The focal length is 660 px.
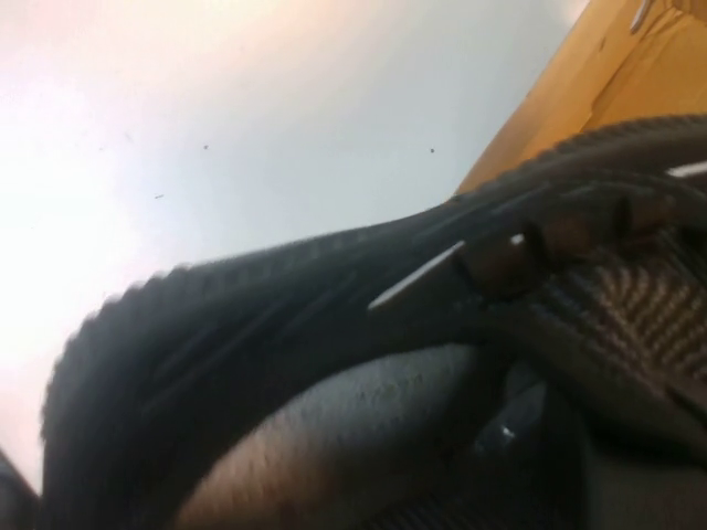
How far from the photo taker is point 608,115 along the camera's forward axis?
0.420m

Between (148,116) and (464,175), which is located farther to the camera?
(148,116)

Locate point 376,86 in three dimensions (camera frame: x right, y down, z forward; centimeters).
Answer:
(2.3, -13.3, 47.6)

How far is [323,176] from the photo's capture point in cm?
47.4

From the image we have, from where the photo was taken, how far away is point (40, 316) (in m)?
0.519

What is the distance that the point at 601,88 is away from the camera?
0.409 meters

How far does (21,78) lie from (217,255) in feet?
0.840

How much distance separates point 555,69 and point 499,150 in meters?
0.045

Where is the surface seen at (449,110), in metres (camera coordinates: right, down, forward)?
(0.072, -0.111, 0.456)

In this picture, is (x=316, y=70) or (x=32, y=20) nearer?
(x=316, y=70)

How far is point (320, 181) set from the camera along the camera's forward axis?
47.4 cm

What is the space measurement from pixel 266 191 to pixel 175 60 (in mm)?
143

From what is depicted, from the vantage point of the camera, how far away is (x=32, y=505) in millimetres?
468

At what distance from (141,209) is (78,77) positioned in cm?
13.8

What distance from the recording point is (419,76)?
468mm

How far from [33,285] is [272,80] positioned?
24.6 cm

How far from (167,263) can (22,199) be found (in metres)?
0.150

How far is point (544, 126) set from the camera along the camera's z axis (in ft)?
1.030

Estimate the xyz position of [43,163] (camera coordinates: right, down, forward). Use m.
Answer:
(-0.246, -0.089, 0.549)

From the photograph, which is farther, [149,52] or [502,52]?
[149,52]

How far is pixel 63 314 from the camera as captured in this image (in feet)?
1.684
